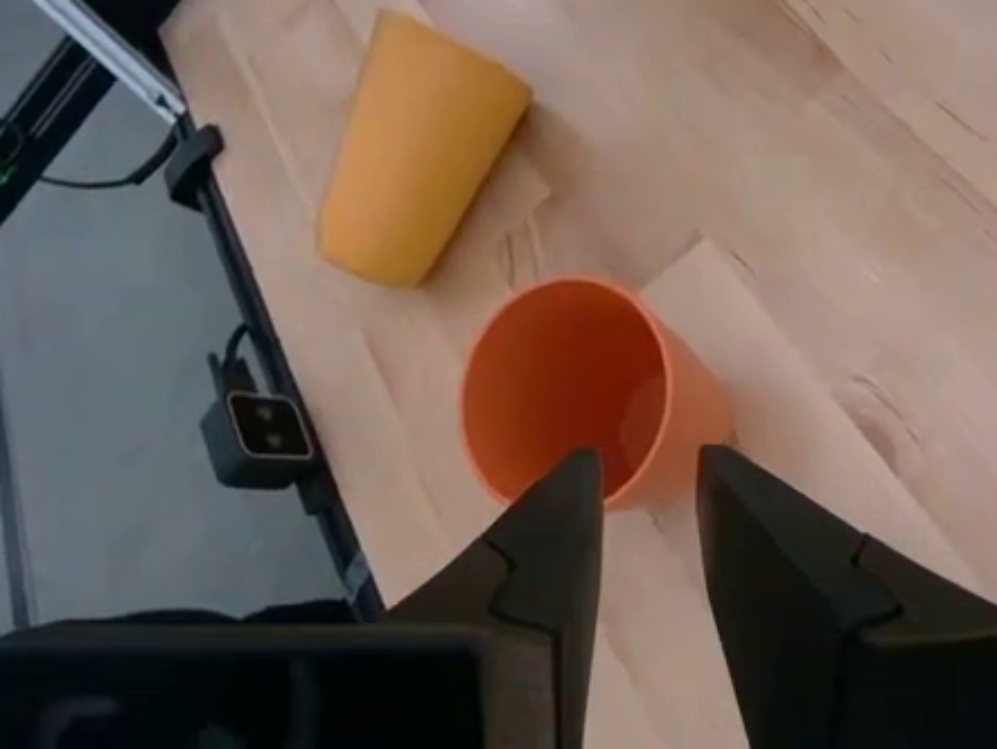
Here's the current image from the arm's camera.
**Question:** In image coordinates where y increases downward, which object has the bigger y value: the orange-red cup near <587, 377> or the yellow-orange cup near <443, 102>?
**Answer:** The orange-red cup.

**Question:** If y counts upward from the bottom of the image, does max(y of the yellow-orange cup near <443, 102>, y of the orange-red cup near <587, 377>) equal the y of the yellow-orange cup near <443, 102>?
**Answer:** Yes.

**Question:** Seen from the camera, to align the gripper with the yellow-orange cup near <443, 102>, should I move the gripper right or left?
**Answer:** Left.

